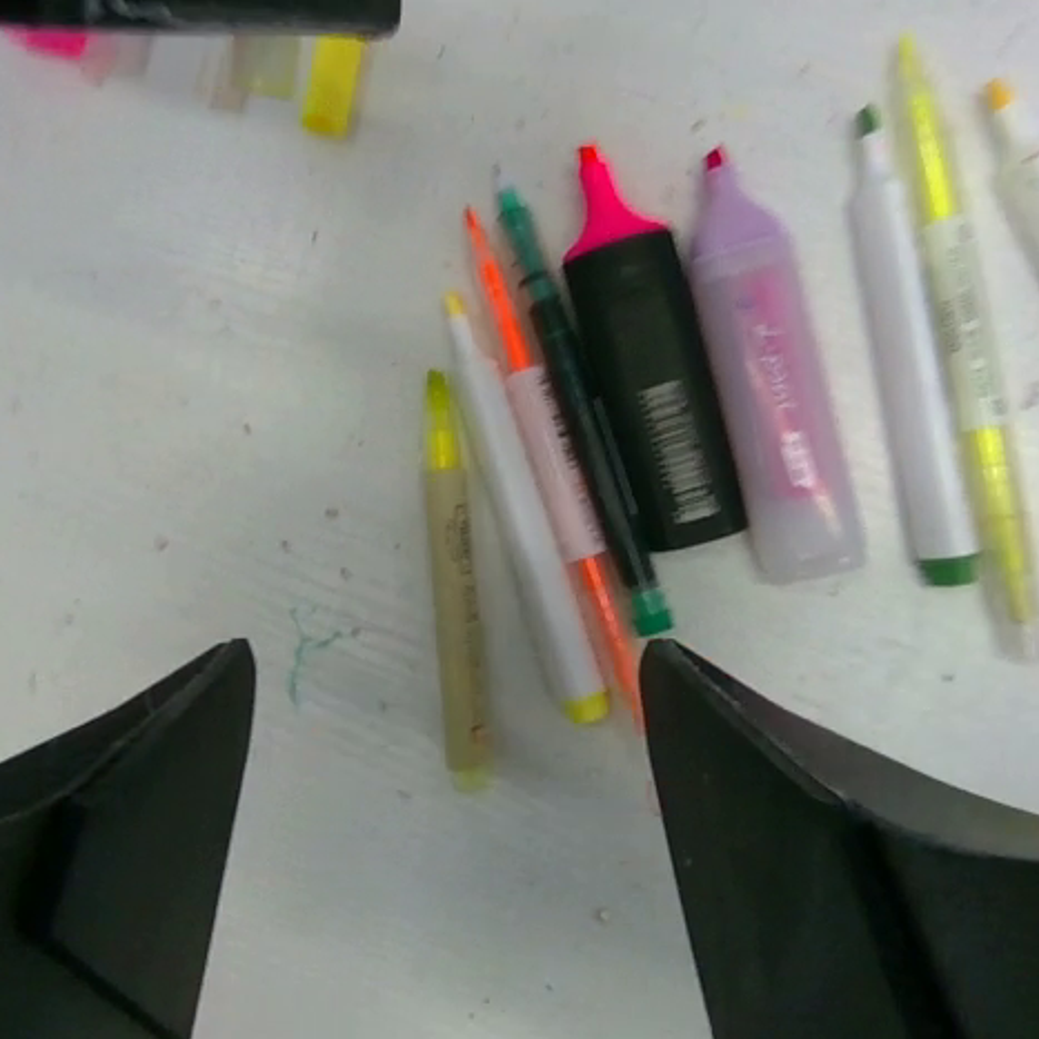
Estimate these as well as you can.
Compute the real length of the white pen @ x=897, y=308.

I'd guess 111 millimeters.

